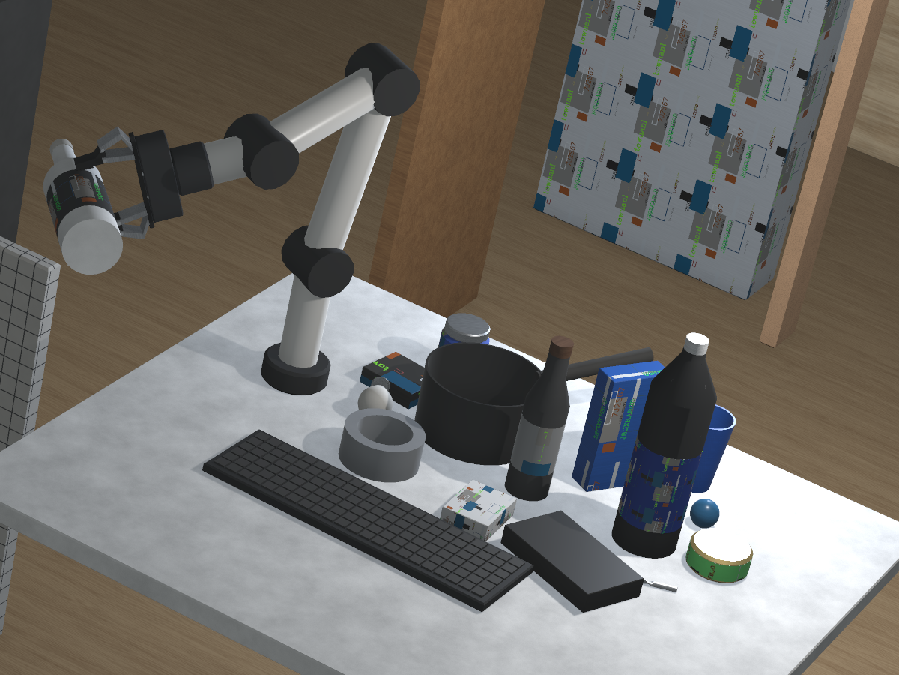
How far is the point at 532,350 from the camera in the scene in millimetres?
6453

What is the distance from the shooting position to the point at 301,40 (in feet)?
24.726

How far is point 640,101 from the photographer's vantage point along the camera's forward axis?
267.20 inches

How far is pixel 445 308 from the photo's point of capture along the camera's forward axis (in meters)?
6.465

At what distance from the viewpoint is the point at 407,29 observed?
771.5 cm

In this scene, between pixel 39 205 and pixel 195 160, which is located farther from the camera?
pixel 39 205

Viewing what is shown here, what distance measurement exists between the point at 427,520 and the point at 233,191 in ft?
8.697

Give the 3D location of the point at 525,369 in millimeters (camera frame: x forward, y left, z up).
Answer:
(4508, -105, -44)

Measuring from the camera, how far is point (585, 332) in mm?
6563

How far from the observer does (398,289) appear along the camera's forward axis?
20.379ft

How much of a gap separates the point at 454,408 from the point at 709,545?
1.286 feet

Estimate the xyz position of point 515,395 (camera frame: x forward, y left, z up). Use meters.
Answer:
(4.532, -0.091, -0.081)

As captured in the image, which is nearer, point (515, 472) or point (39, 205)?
point (515, 472)

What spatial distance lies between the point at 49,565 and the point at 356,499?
1345mm

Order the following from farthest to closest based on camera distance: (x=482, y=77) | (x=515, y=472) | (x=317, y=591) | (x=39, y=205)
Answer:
(x=39, y=205) → (x=482, y=77) → (x=515, y=472) → (x=317, y=591)

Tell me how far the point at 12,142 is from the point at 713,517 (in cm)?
176.3

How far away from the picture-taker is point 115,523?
4.116 metres
